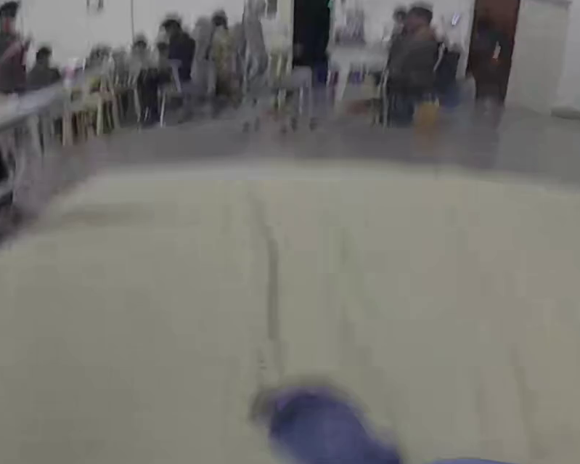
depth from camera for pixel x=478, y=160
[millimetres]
3135

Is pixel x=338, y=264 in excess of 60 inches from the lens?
Nope.

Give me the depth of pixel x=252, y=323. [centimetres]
56.1

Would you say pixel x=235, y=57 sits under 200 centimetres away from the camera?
Nope.

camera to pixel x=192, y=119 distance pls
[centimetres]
465.3

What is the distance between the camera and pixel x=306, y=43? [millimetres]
6356

